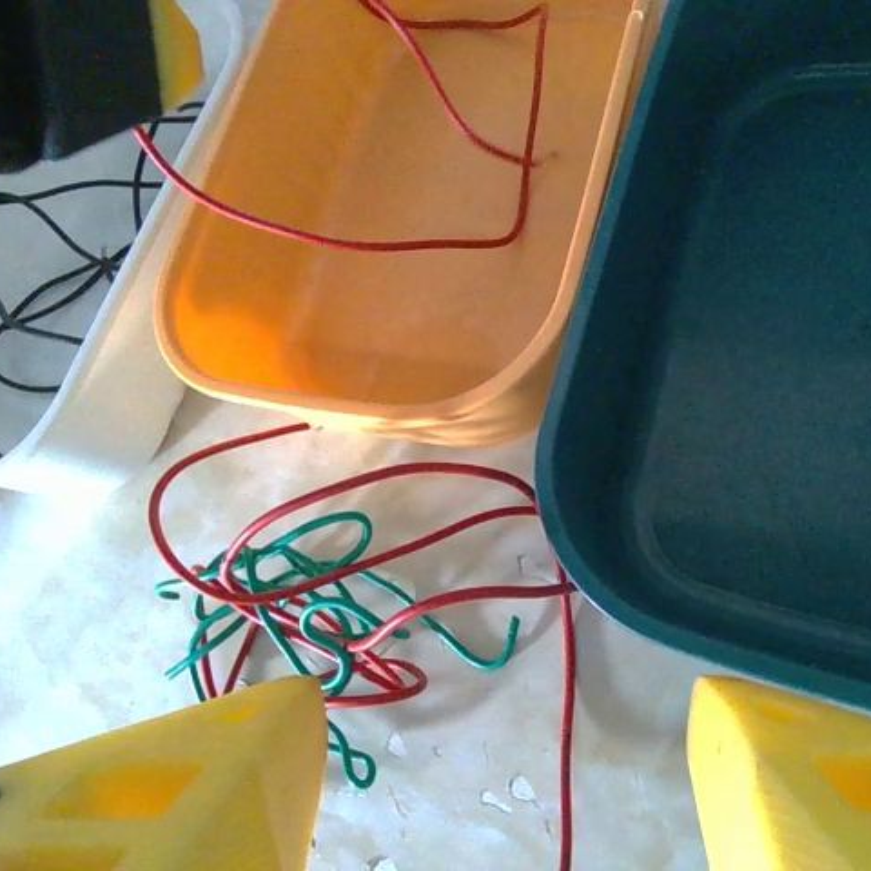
To drag the teal tub at pixel column 830, row 363 toward the centre of the photo, which way should it be pulled, left or right?
=> left
The teal tub at pixel column 830, row 363 should sit in the middle of the final image. Adding canvas is not allowed, only trimming: which side, left or right?
=> left
